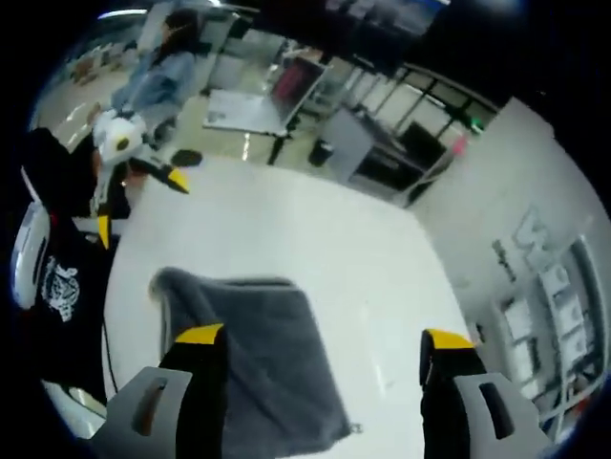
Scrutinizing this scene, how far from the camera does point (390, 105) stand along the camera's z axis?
3.858 m

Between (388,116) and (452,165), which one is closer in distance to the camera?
(452,165)

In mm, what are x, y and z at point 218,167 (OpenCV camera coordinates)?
(-294, -208, 518)

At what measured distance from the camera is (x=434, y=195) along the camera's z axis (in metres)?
2.362

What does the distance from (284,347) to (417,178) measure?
107.82 inches

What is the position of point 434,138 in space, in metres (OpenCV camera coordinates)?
(2.072, -1.787, 2.855)

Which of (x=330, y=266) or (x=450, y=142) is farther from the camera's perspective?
(x=450, y=142)

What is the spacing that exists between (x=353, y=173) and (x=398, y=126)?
259.6 centimetres

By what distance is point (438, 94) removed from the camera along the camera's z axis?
9.063 feet

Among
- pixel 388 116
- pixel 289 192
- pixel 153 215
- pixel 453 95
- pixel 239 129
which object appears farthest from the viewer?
pixel 388 116

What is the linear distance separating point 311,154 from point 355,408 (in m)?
2.521

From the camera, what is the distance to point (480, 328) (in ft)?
5.390

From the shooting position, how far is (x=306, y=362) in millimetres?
323

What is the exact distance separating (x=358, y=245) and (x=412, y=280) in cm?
25.5

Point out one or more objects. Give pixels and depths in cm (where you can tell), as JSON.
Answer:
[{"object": "towel", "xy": [259, 354], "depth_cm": 29.3}, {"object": "person", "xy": [158, 81]}]

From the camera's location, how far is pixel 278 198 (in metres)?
0.567

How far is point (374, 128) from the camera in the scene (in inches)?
87.52

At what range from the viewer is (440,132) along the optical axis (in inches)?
113.23
